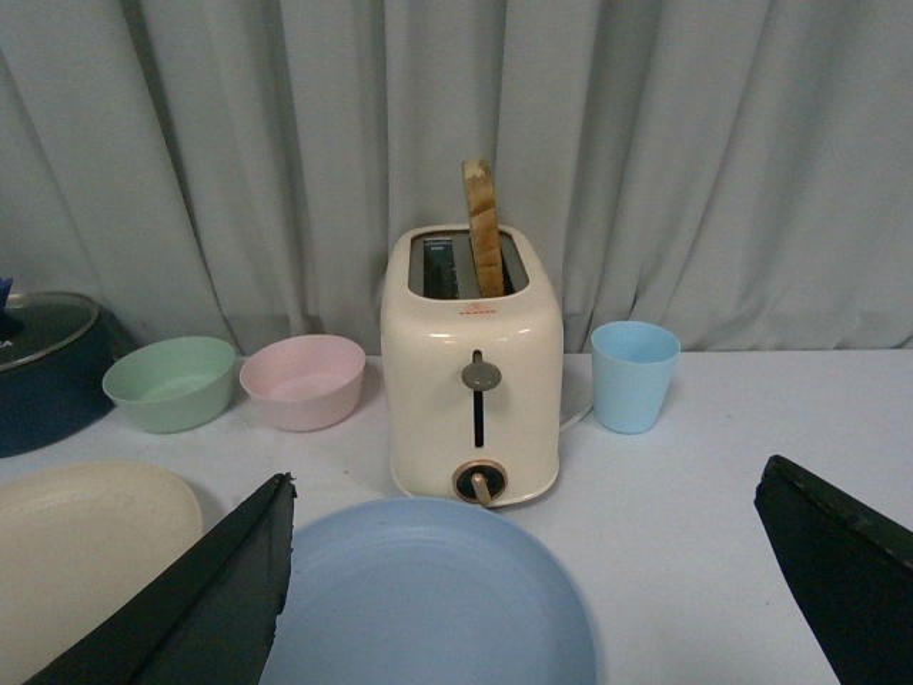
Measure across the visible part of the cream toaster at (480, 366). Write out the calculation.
Physical size ≈ 12.1 cm
Edge pixels: (383, 366), (561, 366)
Size in the image = 561 - 383 = 178 px
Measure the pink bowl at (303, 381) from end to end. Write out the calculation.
Physical size ≈ 11.2 cm
Edge pixels: (241, 382), (361, 382)
Size in the image = 361 - 241 = 120 px
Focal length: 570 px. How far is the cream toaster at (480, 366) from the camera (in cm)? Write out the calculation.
Distance from the camera = focal length · physical size / size in the image = 570 · 12.1 / 178 = 38.7 cm
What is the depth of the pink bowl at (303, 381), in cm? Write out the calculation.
Distance from the camera = focal length · physical size / size in the image = 570 · 11.2 / 120 = 53.2 cm
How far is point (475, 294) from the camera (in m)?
0.42
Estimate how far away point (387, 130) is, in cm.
50.3
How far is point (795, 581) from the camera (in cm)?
8.9
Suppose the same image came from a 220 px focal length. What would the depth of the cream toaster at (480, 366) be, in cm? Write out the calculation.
Distance from the camera = focal length · physical size / size in the image = 220 · 12.1 / 178 = 15.0 cm
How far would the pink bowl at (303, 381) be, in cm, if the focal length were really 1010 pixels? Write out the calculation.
Distance from the camera = focal length · physical size / size in the image = 1010 · 11.2 / 120 = 94.3 cm
